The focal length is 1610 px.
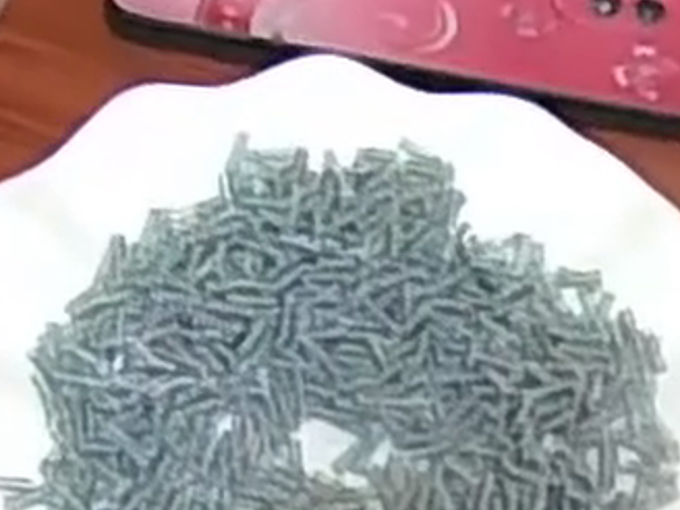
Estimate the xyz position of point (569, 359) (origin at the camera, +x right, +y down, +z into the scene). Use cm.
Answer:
(5.2, 2.4, 37.5)

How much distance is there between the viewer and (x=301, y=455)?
0.366 m

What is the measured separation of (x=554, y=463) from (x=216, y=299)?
3.31 inches

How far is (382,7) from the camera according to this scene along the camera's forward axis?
0.437m

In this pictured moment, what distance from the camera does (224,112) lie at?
401mm

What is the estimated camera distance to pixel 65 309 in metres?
0.367

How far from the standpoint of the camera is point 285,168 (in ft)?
1.296

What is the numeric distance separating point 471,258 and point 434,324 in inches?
0.79

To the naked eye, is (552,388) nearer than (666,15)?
Yes

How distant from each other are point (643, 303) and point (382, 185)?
67 millimetres

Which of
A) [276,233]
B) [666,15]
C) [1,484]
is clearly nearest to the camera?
[1,484]

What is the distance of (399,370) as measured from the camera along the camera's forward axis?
374 mm

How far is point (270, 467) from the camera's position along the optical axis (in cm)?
36.2

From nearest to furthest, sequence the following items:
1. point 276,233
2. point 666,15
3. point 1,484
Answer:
1. point 1,484
2. point 276,233
3. point 666,15

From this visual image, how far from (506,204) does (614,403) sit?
2.22 inches

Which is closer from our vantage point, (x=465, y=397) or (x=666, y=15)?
(x=465, y=397)

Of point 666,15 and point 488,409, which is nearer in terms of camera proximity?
point 488,409

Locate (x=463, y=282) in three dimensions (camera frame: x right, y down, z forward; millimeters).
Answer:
(29, 7, 383)

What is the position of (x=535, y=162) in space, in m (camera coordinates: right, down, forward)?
(0.047, -0.023, 0.401)

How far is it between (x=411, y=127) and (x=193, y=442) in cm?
10.0

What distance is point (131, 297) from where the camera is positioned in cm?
36.8

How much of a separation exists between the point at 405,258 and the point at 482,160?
0.035 metres

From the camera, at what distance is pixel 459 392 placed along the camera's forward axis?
1.220 feet
